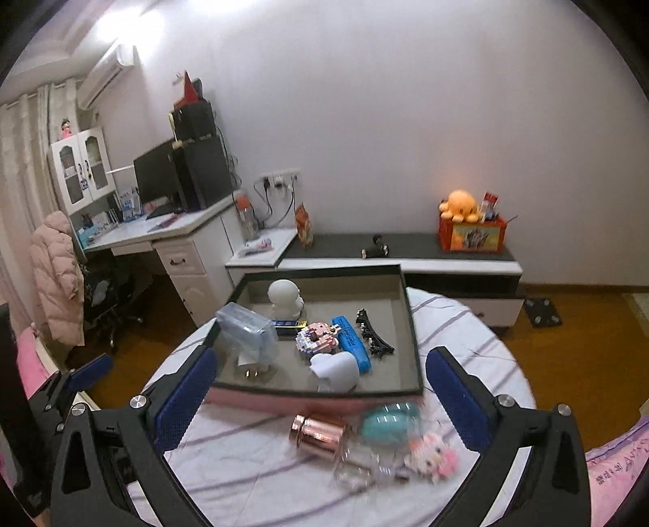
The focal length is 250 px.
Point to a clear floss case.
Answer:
(248, 330)

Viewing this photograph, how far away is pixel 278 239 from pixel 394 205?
652 mm

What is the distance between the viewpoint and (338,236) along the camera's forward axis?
1361mm

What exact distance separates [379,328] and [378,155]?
1.04 m

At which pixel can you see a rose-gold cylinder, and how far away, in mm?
[319, 434], 208 mm

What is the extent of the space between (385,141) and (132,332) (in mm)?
2178

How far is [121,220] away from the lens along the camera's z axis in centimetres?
176.0

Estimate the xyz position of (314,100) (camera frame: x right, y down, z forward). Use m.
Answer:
(-0.026, -0.886, 1.022)

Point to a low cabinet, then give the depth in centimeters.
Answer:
[406, 251], 113.0 centimeters

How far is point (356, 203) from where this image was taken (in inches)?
50.79

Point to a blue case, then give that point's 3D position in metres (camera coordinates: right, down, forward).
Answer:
[351,339], at (0.043, 0.083, 0.333)

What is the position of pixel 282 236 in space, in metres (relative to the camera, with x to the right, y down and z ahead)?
(-0.210, -0.237, 1.394)

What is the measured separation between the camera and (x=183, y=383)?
0.250 feet

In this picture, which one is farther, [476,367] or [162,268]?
[162,268]

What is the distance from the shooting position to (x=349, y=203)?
130.0 cm

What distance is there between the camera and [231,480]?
19.4 centimetres

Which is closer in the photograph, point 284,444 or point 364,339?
point 284,444

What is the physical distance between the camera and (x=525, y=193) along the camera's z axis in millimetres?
964

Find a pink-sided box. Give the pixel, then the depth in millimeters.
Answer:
(284,399), 242 millimeters

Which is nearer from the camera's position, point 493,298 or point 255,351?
point 255,351

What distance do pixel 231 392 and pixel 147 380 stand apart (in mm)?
1397

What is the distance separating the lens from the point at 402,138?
3.399 feet

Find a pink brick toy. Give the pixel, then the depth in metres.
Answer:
(319, 337), 0.330 metres
